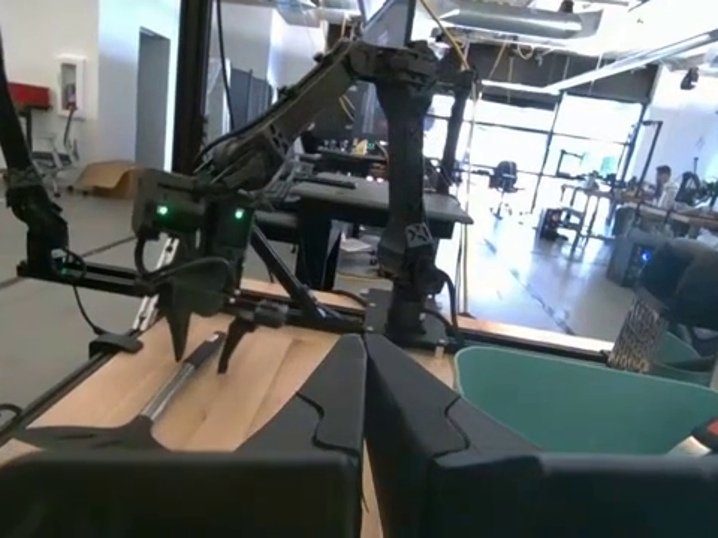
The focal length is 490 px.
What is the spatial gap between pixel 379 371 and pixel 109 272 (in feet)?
2.648

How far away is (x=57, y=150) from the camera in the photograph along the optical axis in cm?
430.6

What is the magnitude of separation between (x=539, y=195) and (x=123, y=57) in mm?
4306

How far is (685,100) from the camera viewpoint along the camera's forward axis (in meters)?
4.681

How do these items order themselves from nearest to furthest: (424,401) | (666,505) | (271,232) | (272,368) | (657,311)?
(666,505) < (424,401) < (657,311) < (272,368) < (271,232)

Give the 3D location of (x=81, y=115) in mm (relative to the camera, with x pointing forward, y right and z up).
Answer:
(4306, -2583, 1427)

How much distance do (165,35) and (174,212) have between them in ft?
18.244

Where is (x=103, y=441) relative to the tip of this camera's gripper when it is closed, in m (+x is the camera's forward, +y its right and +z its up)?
(0.306, -0.231, -0.136)

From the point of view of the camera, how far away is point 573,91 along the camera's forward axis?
4.799 metres

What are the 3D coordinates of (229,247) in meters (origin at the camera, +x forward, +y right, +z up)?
(0.533, -0.145, 0.024)

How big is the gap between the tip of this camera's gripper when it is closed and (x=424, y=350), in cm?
62.2

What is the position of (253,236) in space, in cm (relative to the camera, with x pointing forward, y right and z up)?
(73.4, -16.3, 4.9)

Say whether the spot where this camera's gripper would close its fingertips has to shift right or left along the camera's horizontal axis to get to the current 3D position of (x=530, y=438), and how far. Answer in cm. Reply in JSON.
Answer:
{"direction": "right", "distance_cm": 16.1}

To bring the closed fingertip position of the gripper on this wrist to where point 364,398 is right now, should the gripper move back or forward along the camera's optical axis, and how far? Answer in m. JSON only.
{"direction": "back", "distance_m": 0.035}

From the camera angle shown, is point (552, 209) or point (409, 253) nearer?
point (409, 253)

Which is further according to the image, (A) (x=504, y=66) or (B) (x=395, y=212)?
(A) (x=504, y=66)

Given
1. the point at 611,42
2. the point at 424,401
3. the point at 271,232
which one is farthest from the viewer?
the point at 611,42

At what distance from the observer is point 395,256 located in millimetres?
705

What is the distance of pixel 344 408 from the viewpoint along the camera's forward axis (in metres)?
0.069

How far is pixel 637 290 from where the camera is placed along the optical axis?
21.83 inches

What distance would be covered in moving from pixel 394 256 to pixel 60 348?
1.933m

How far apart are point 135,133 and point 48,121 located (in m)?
0.858

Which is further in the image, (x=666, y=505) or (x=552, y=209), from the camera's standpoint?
(x=552, y=209)

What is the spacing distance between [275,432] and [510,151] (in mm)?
5243

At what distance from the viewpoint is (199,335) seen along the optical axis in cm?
65.4

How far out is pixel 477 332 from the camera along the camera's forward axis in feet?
2.593

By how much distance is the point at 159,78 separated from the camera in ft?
16.979
